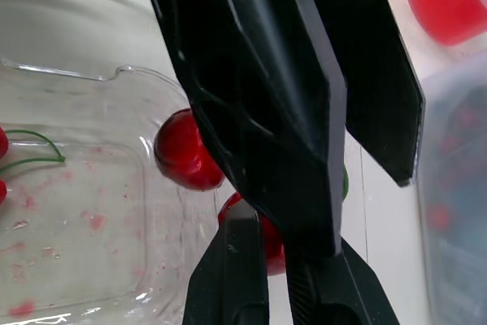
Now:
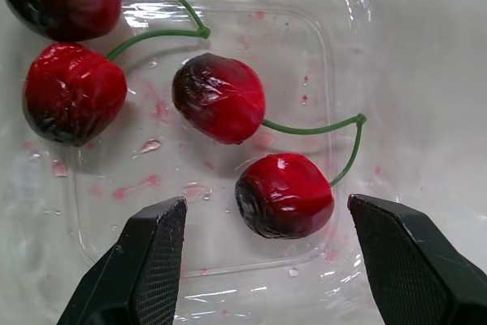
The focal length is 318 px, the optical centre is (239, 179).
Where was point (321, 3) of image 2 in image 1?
[137, 143]
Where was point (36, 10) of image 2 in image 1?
out of view
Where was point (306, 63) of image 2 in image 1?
[127, 176]
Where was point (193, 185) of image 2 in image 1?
[48, 249]
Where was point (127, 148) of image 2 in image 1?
[2, 227]
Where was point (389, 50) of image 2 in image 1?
hidden
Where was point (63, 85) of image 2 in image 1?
out of view
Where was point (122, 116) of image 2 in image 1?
[1, 207]
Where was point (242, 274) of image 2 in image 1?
[79, 305]
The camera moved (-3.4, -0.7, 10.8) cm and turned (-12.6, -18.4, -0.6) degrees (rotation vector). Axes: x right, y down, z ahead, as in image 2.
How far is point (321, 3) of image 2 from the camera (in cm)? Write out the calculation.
In image 1: (137, 143)
Lens distortion: small
Without the rotation = (137, 143) rotated by (12.6, 18.4, 0.6) degrees = (241, 72)
Parallax in x = 241 - 321 = -80 px
Pixels from centre = 241 - 239 = 2 px
Depth = (focal length * move right - pixels from centre * move ahead) / parallax = (318 * (-3.4) - 2 * 10.8) / (-80) = (-1081.2 - 21.6) / (-80) = -1102.8 / (-80) = 13.8 cm
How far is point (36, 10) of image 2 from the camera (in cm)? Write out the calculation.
In image 1: out of view, so can't triangulate
Depth: about 9.3 cm
